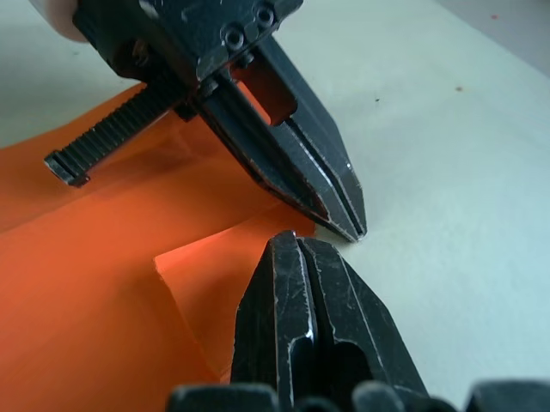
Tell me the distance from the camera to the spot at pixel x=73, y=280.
about 4.1 in

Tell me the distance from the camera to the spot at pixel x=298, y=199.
about 4.4 in

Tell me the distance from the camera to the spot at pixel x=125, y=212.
about 4.7 in

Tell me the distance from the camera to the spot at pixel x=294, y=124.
about 4.1 in

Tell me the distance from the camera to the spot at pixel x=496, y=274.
about 4.7 in

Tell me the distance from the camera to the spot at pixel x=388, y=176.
about 5.6 in

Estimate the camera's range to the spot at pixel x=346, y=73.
about 6.9 in

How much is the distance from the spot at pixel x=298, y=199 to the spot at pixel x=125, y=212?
about 2.4 in

